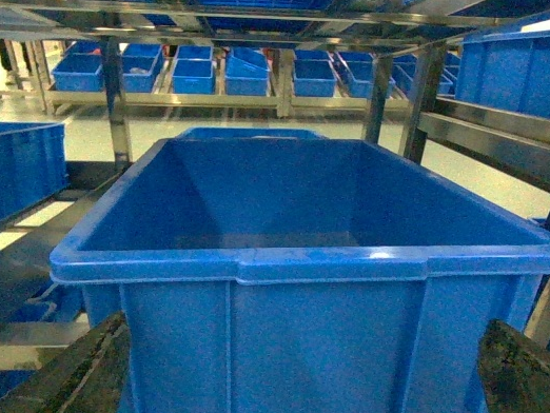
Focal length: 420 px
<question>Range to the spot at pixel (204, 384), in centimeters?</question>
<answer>around 28.5 cm</answer>
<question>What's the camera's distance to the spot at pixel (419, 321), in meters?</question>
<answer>around 0.280 m</answer>
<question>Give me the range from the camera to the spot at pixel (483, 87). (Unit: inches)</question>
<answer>around 41.1 in</answer>
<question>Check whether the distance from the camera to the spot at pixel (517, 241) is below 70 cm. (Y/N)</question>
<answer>Y</answer>
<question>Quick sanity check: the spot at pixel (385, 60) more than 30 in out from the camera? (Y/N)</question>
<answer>Y</answer>
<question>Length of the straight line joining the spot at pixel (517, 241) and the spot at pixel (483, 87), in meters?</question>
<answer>around 0.845 m</answer>
